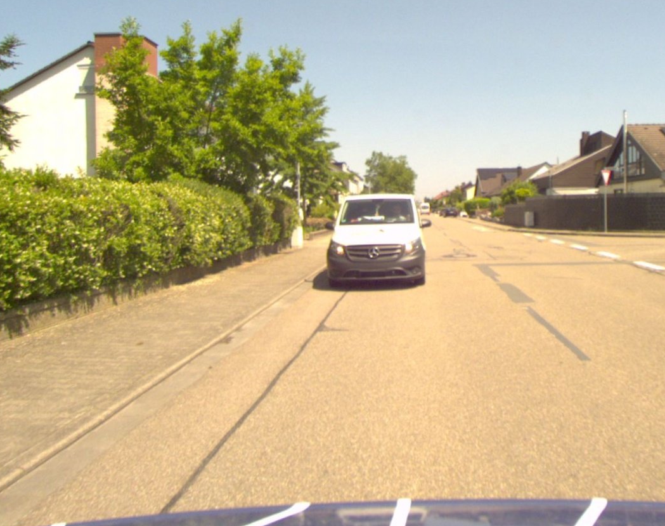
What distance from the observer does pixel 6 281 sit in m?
6.82

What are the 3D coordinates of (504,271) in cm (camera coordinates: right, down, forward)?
(444, 20, 1416)

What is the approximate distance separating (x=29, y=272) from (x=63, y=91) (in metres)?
22.7

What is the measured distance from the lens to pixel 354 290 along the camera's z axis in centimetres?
1181

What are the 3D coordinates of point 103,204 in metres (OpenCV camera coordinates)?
(-3.48, -0.95, 9.53)

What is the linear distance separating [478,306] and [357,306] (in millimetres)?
2049

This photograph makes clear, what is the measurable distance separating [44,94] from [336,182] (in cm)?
1493

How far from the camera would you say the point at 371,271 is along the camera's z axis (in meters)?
10.6

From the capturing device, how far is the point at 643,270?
1339cm

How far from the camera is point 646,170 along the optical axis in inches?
1295

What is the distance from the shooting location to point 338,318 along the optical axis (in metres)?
8.98

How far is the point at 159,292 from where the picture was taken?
1112 cm

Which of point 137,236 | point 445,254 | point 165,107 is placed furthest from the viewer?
point 445,254

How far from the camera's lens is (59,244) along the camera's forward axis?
769cm

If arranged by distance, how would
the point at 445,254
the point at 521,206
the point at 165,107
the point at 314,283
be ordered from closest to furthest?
the point at 314,283, the point at 165,107, the point at 445,254, the point at 521,206

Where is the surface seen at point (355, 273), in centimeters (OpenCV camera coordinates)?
(50, 18, 1060)

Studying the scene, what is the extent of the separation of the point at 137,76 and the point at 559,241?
57.2ft

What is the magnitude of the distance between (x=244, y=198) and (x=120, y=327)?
8.77m

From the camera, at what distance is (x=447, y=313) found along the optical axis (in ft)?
29.6

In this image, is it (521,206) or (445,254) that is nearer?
(445,254)

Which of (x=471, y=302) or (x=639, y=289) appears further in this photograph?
(x=639, y=289)

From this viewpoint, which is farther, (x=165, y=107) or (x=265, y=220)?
(x=265, y=220)

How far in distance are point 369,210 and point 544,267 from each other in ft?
17.3
